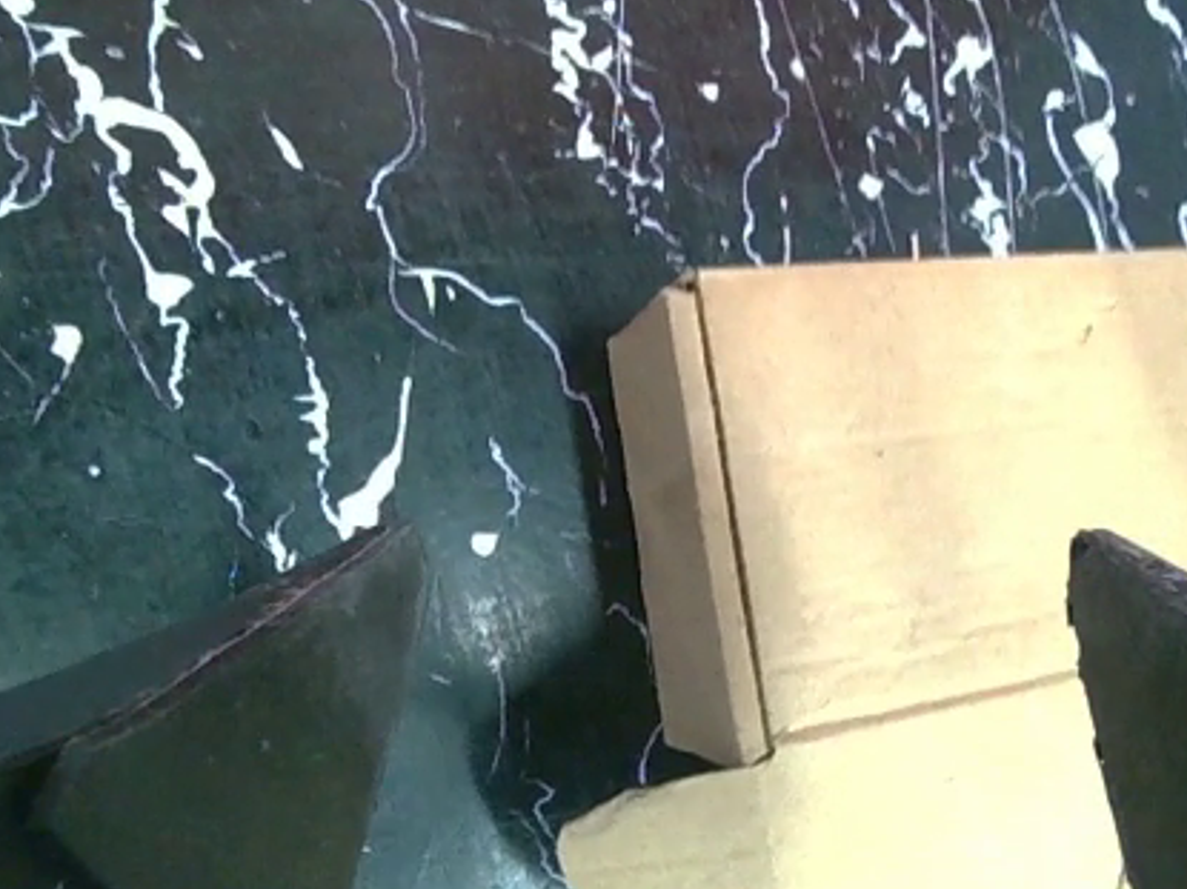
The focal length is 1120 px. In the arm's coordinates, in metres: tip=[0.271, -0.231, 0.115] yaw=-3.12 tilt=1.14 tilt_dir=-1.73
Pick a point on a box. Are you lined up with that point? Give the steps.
Box: at (873, 450)
Going straight down, the gripper lands at: (559, 603)
Gap right in the image ≈ 0.050 m
Gap up in the image ≈ 0.029 m
Image right, in the arm's axes = (cos(yaw), sin(yaw)) = (cos(-3.12), sin(-3.12)) = (-1.000, -0.022)
Image up, in the arm's axes = (-sin(yaw), cos(yaw)) = (0.022, -1.000)
Move = gap right × image right + gap up × image up = 0.050 × (-1.000, -0.022) + 0.029 × (0.022, -1.000) = (-0.049, -0.030) m
Goal = tip + move = (0.271, -0.231) + (-0.049, -0.030) = (0.222, -0.261) m
Length of the move = √((-0.049)² + (-0.030)²) = 0.057 m
Lined up (within 0.02 m)? 0.057 ≥ 0.02, so no
